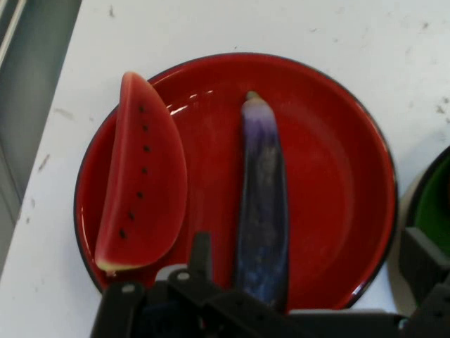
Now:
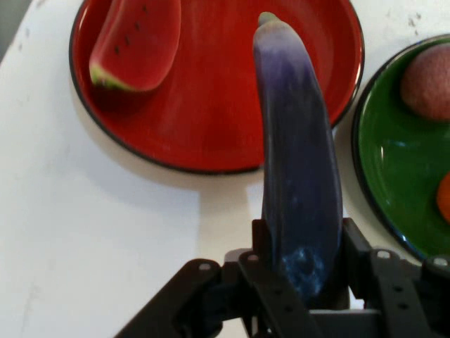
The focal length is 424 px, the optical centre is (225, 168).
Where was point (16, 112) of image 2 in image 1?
[31, 296]
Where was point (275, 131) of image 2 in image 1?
moved
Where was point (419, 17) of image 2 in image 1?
[446, 101]
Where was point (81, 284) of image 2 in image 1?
out of view
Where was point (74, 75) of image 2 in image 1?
[83, 255]
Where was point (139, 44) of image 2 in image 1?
[145, 213]
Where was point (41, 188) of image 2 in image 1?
out of view
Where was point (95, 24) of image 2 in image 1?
[99, 190]
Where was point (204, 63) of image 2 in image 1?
[219, 203]
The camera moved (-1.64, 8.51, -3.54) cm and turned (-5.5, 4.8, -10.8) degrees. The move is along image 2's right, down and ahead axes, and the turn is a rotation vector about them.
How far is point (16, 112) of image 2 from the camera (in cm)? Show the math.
Same point in image 1: (31, 296)
Lens distortion: small
Without the rotation = (31, 296) rotated by (5.5, -4.8, 10.8) degrees = (-27, 215)
Parallax in y = 215 - 112 = 103 px
Pixels from centre = 215 - 168 = 47 px
Depth = (focal length × move down - pixels from centre × move ahead) / parallax = (424 × 8.51 - 47 × (-3.54)) / 103 = (3608.24 - (-166.38)) / 103 = 3774.62 / 103 = 36.6 cm
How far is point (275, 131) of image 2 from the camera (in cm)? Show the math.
Same point in image 1: it moved, so can't triangulate
Depth ≈ 16.8 cm
